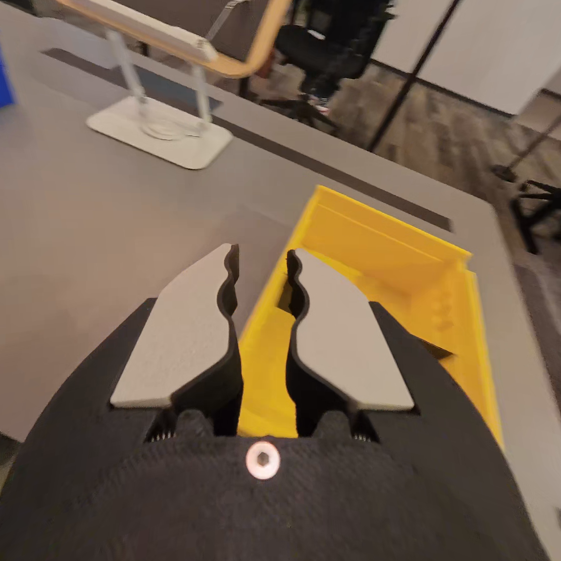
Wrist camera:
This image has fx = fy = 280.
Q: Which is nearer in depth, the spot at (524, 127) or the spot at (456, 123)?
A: The spot at (456, 123).
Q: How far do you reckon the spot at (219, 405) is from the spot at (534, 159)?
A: 443 centimeters.
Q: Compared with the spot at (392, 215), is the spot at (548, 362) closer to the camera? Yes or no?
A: No.
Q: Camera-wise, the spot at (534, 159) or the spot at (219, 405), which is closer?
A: The spot at (219, 405).
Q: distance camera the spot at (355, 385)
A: 7 centimeters.
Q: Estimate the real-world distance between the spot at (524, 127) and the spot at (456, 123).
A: 143 centimeters.
